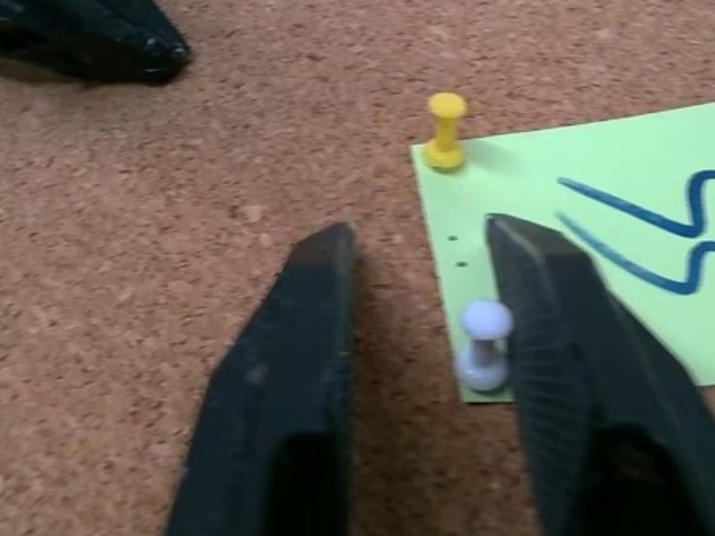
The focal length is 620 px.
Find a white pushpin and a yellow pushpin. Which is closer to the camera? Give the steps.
White pushpin: at (481, 343), depth ≈ 8.4 cm
Yellow pushpin: at (447, 131), depth ≈ 11.2 cm
Depths: 8.4 < 11.2
Answer: white pushpin
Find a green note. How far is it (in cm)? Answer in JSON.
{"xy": [651, 256], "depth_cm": 10.3}
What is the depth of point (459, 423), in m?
0.090
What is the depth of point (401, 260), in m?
0.108
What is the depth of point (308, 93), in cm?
13.7
